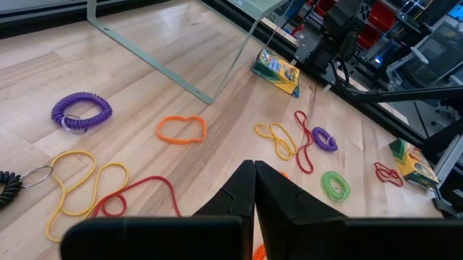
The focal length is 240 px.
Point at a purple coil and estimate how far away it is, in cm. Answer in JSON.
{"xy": [330, 146], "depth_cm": 42.6}
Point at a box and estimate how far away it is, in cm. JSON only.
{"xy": [415, 169], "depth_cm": 48.0}
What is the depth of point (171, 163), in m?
0.263
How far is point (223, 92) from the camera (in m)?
0.391
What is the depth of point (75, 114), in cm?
24.8
